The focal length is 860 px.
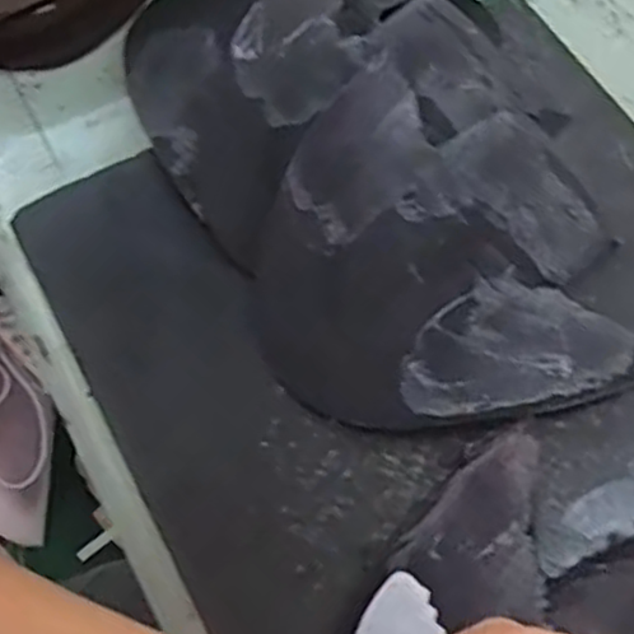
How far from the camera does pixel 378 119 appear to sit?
41.0 centimetres

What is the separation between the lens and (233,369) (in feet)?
1.230

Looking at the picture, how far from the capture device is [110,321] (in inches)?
14.84

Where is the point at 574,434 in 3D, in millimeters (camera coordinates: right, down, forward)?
(109, 49, 375)

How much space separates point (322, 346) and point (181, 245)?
81 millimetres

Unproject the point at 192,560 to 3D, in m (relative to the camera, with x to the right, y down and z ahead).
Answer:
(-0.049, 0.096, 0.344)

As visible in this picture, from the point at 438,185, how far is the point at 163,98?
144mm

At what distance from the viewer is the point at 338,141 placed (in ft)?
1.325

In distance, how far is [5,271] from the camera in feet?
1.430

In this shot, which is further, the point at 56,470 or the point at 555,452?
the point at 56,470

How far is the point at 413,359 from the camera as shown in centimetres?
37.4

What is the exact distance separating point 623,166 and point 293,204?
16.6cm

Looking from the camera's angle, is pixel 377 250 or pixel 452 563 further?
pixel 377 250

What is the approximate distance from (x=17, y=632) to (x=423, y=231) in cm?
24.2

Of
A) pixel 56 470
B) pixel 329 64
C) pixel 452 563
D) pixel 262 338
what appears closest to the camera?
pixel 452 563

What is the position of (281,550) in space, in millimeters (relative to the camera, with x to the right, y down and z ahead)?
(-14, 93, 349)

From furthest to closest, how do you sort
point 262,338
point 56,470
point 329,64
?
point 56,470
point 329,64
point 262,338

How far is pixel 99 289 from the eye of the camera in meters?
0.385

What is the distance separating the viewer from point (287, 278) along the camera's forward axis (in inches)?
15.30

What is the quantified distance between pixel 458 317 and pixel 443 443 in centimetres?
5.6

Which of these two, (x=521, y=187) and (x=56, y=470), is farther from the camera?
(x=56, y=470)

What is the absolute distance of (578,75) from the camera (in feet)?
1.505

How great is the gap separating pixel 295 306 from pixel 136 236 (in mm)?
81
